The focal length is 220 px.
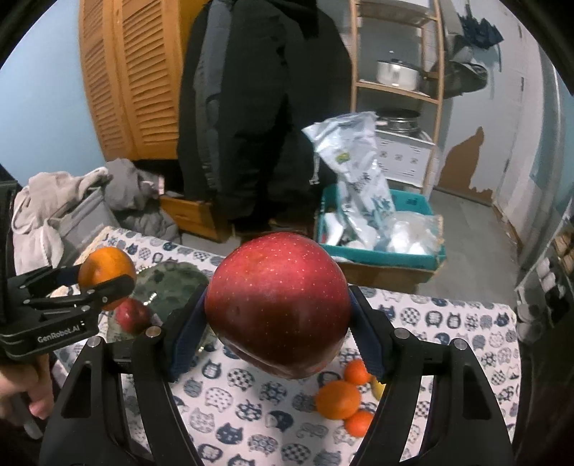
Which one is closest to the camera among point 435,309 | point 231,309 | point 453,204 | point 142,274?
point 231,309

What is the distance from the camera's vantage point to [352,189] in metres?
0.506

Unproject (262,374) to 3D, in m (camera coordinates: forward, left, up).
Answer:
(0.281, 0.023, -0.213)

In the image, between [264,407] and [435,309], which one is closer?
[264,407]

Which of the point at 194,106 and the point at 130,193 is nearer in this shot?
the point at 194,106

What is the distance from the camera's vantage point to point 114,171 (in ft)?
2.370

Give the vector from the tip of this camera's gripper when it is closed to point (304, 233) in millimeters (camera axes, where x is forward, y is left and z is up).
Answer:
(695, -98, 31)

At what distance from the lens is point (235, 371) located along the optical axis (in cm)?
28.1

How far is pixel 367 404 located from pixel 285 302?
0.321 meters

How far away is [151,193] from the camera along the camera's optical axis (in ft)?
2.858

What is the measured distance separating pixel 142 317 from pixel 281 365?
1.246ft

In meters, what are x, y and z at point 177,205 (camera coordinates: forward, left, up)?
(0.949, 0.462, 0.124)

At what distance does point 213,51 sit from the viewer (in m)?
0.424

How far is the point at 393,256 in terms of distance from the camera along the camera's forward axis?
475 millimetres

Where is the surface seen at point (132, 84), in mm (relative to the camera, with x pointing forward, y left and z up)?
(584, 569, 583)

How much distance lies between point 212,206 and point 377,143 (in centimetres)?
66.6

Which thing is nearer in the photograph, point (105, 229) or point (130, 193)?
point (105, 229)

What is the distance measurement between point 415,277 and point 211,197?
0.675 metres

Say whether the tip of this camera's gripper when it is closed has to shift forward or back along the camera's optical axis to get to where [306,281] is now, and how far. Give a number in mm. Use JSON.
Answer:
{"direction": "back", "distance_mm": 46}

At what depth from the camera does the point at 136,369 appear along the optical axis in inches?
1.99

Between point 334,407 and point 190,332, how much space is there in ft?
0.832

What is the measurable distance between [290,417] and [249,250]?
0.296 meters

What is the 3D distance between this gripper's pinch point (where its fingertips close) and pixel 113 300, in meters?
0.134

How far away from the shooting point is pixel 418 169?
60.1cm

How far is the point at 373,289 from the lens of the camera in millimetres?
372

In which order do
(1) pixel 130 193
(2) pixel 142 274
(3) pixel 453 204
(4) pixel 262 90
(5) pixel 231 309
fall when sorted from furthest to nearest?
(3) pixel 453 204 > (1) pixel 130 193 > (4) pixel 262 90 > (2) pixel 142 274 > (5) pixel 231 309

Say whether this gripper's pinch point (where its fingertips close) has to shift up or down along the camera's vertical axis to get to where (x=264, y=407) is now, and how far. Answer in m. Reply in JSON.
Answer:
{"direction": "down", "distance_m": 0.218}
